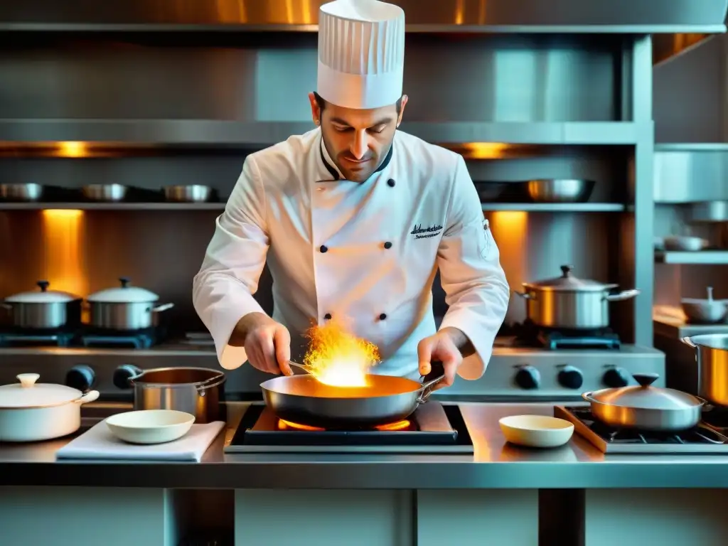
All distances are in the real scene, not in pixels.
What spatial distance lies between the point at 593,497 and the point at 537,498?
11 cm

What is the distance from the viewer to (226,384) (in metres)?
3.03

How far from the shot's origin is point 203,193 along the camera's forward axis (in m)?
3.21

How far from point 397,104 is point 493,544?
1159 mm

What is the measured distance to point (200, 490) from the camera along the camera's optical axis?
1.80 meters

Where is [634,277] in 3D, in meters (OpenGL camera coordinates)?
(1.21, -0.02, -3.21)

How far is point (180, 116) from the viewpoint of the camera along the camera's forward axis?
11.2 ft

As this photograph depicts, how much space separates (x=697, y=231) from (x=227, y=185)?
2.33 m

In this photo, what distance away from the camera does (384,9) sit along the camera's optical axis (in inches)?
77.9

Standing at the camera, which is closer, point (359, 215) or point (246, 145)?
point (359, 215)

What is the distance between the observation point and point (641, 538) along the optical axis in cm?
149

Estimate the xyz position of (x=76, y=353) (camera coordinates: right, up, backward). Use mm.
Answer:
(-1193, -335, -2986)

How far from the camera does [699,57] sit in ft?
11.9

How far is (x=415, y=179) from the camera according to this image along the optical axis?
7.55ft

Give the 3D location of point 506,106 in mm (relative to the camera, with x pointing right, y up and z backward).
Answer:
(685, 798, -3461)

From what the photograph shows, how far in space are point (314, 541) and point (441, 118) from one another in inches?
93.7

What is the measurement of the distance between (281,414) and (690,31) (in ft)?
8.46

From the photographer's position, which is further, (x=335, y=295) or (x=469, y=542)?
(x=335, y=295)

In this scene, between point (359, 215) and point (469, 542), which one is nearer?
point (469, 542)

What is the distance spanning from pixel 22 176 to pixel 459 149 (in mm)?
2104

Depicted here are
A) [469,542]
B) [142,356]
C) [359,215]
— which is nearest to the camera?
[469,542]

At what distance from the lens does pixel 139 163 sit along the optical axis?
3.48m

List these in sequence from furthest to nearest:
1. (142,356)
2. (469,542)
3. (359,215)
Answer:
(142,356) → (359,215) → (469,542)
